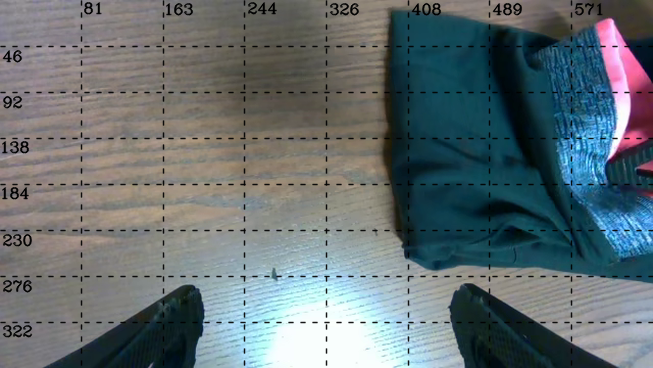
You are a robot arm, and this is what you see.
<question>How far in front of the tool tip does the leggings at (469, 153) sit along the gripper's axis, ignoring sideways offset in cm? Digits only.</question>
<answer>16.7</answer>
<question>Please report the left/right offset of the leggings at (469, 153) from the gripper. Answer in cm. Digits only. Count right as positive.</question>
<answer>10.8</answer>
